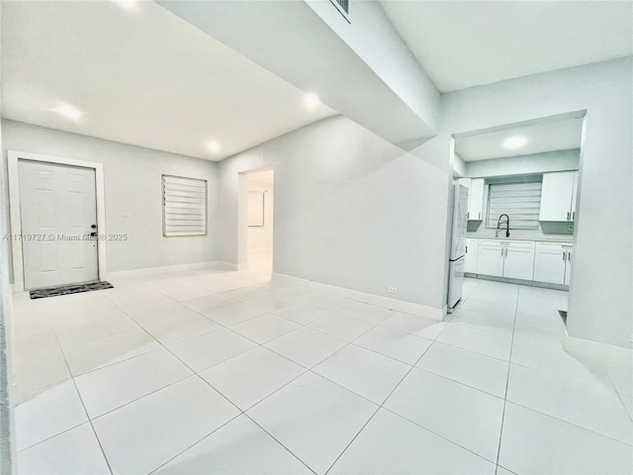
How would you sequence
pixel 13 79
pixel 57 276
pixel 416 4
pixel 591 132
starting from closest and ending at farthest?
1. pixel 416 4
2. pixel 591 132
3. pixel 13 79
4. pixel 57 276

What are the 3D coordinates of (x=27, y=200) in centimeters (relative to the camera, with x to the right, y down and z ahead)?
(-445, -57, 431)

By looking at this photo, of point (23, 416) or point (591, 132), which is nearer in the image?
point (23, 416)

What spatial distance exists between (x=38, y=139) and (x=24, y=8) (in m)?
3.00

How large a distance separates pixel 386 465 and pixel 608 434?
1.43 metres

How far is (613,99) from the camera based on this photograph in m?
2.49

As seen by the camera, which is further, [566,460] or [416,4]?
[416,4]

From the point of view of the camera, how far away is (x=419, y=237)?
354 cm

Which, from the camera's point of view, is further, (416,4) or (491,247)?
(491,247)

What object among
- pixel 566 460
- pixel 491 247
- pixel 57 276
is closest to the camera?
pixel 566 460

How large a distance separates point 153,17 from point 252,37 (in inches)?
46.8

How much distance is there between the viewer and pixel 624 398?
6.71 ft

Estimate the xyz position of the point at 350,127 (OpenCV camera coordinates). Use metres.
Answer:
(0.51, -1.64, 4.17)

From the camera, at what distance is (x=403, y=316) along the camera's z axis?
352 cm

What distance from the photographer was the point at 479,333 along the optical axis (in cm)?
304

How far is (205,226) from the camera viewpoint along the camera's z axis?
6645mm

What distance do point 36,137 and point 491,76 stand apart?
20.6 ft

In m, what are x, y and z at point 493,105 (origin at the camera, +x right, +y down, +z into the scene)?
(1.87, -1.40, 2.97)

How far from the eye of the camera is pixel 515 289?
194 inches

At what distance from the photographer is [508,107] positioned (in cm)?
289

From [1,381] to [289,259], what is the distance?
4363mm

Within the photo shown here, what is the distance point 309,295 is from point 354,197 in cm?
165

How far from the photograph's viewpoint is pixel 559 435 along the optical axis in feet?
5.62
